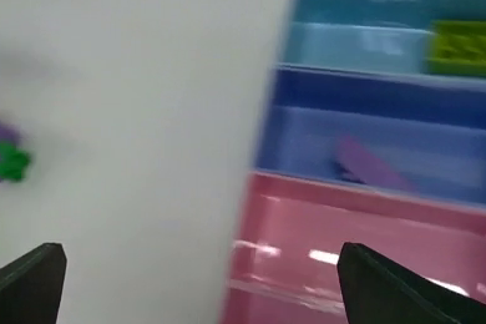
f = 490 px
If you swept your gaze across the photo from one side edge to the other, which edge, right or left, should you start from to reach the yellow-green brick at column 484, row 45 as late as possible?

Left.

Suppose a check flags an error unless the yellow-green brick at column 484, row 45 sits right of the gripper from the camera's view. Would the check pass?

Yes.

